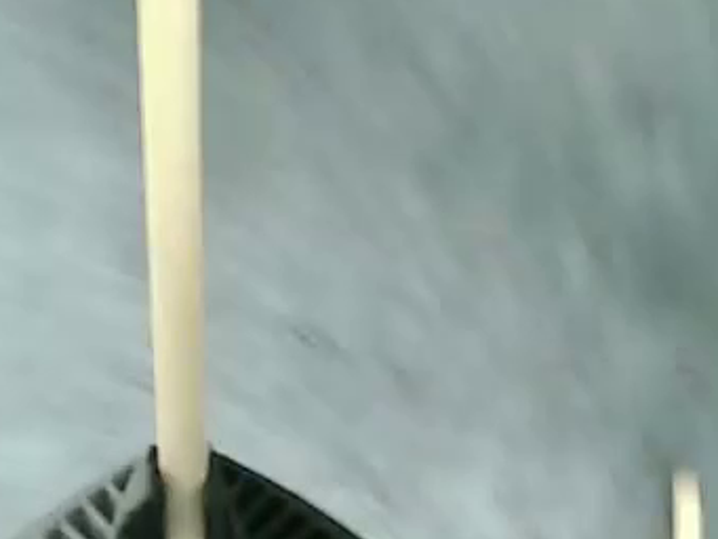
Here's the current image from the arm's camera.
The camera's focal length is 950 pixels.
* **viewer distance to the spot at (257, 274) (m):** 0.25
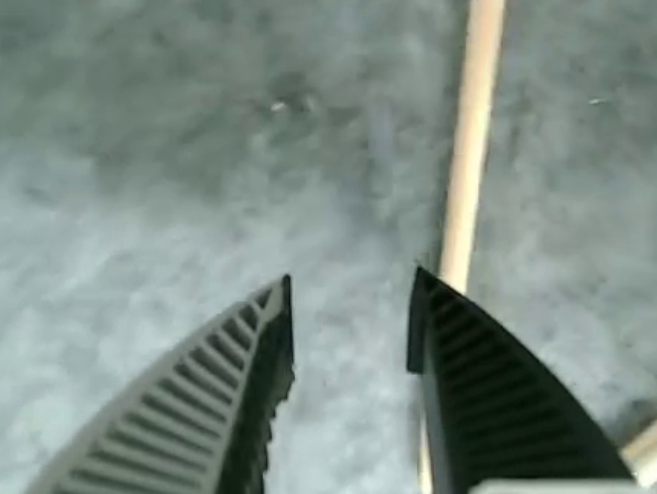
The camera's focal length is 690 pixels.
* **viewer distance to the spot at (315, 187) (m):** 0.14
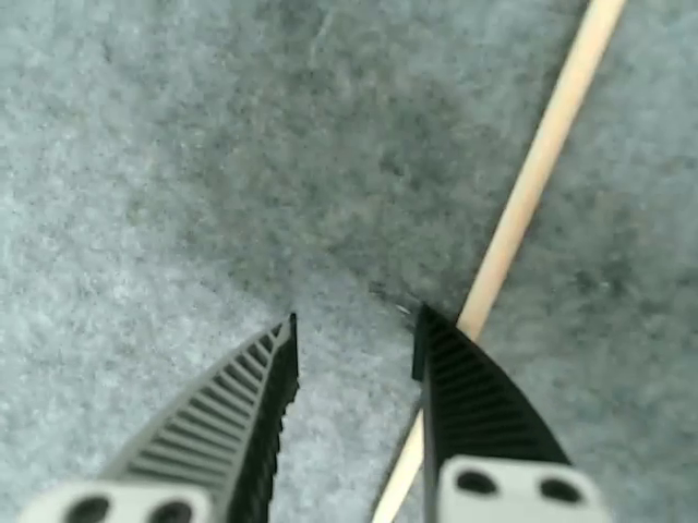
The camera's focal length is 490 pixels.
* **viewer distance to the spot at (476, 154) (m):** 0.11
